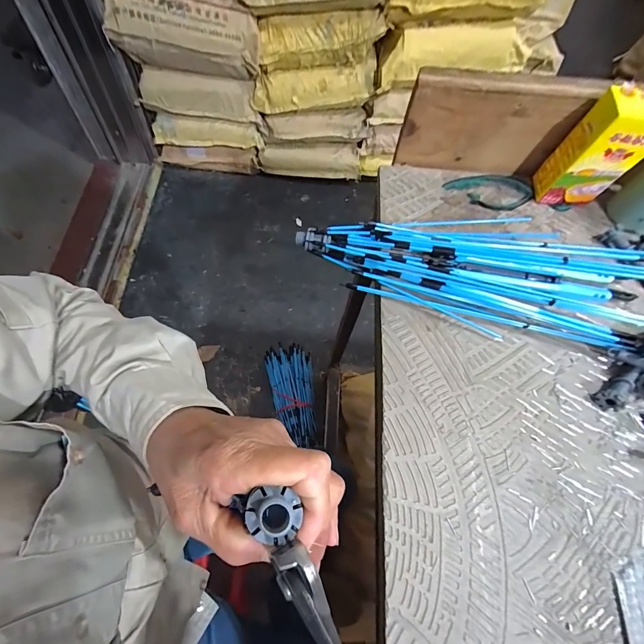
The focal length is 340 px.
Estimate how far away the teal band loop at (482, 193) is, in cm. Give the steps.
Endpoints: (442, 186), (533, 194)
Actual size ≈ 11.3 cm
Size in the image = sqrt((533 - 442)^2 + (194 - 186)^2) = 91 px
Depth = focal length * actual size / size in the image = 340 * 11.3 / 91 = 42.2 cm
